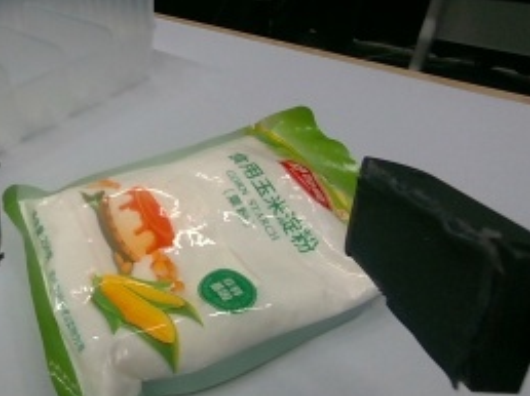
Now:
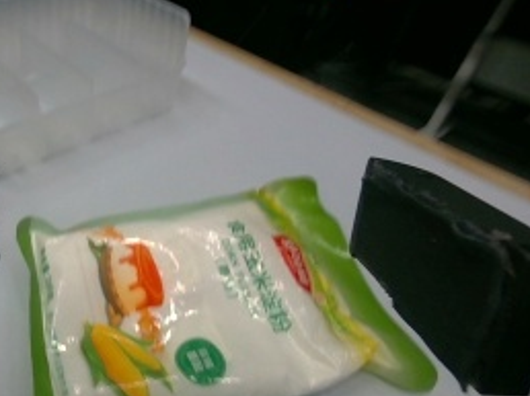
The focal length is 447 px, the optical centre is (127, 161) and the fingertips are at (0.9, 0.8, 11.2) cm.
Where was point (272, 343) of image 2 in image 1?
[300, 262]
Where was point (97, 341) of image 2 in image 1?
[108, 291]
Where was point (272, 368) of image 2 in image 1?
[306, 286]
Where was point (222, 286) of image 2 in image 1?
[235, 215]
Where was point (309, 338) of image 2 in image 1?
[339, 252]
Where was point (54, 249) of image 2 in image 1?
[45, 209]
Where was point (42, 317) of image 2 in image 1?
[42, 279]
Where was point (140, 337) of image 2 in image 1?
[156, 279]
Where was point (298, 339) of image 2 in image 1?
[328, 254]
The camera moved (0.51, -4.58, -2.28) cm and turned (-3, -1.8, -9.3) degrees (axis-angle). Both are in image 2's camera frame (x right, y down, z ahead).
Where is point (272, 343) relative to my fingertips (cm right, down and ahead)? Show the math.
In image 1: (300, 262)
Lens distortion: small
With the camera's turn undone = (300, 262) rotated by (3, 1.8, 9.3) degrees = (297, 266)
Disparity in y = 266 − 343 = -77 px
Pixels from centre = 266 − 161 = 105 px
Depth = (focal length × move down − pixels from centre × move ahead) ÷ disparity = (447 × (-4.58) − 105 × (-2.28)) ÷ (-77) = (-2047.26 − (-239.4)) ÷ (-77) = -1807.86 ÷ (-77) = 23.5 cm
Right of the camera ≈ 7.7 cm
Down from the camera ≈ 9.7 cm
Offset = (right, down, depth) − fingertips = (7.7, 9.7, 23.5) − (0.9, 0.8, 11.2) = (6.8, 8.9, 12.3) cm
Would closing now pinch that exact spot? no
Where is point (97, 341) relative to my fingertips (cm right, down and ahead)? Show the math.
In image 1: (108, 291)
Lens distortion: small
With the camera's turn undone = (108, 291) rotated by (3, 1.8, 9.3) degrees = (104, 262)
Disparity in y = 262 − 341 = -79 px
Pixels from centre = 262 − 161 = 101 px
Depth = (focal length × move down − pixels from centre × move ahead) ÷ disparity = (447 × (-4.58) − 101 × (-2.28)) ÷ (-79) = (-2047.26 − (-230.28)) ÷ (-79) = -1816.98 ÷ (-79) = 23.0 cm
Right of the camera = (x − centre x) × depth ÷ focal length = (97 − 127) × 23.0 ÷ 447 = -1.5 cm
Down from the camera = (y − centre y) × depth ÷ focal length = (341 − 161) × 23.0 ÷ 447 = 9.3 cm
Offset = (right, down, depth) − fingertips = (-1.5, 9.3, 23.0) − (0.9, 0.8, 11.2) = (-2.4, 8.5, 11.8) cm
Would closing now pinch that exact spot? no
